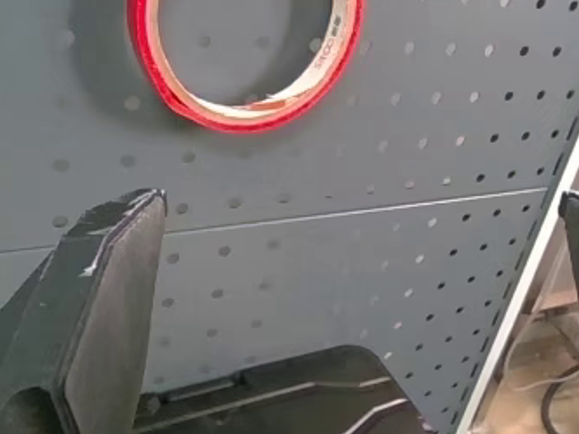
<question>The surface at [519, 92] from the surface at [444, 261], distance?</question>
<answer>about 10.6 centimeters</answer>
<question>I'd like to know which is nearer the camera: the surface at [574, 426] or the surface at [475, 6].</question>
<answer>the surface at [475, 6]</answer>
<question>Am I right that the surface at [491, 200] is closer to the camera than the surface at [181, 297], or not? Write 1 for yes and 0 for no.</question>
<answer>0</answer>
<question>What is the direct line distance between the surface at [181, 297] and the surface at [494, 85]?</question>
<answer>about 18.9 centimeters</answer>
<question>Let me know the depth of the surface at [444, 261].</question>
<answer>about 40.2 centimeters</answer>
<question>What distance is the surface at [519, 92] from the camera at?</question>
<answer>about 36.0 centimeters</answer>
